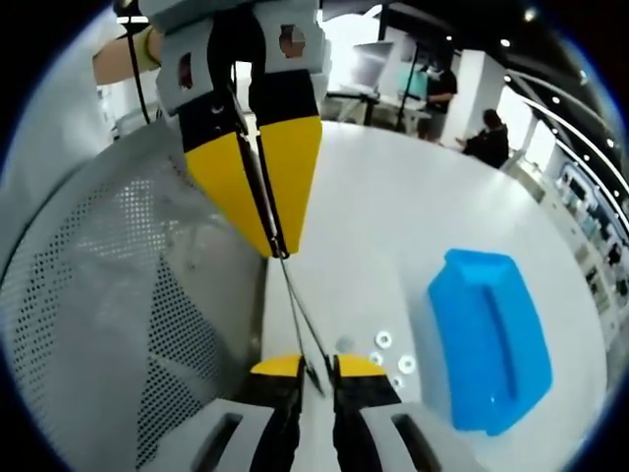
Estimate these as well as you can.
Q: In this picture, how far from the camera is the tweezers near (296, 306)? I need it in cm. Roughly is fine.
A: 17
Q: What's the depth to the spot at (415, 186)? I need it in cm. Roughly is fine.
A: 34
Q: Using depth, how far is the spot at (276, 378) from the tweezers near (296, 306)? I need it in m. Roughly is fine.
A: 0.10
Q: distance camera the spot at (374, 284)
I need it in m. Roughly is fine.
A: 0.20
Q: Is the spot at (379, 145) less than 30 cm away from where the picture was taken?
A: no
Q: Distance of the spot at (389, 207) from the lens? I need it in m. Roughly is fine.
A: 0.29
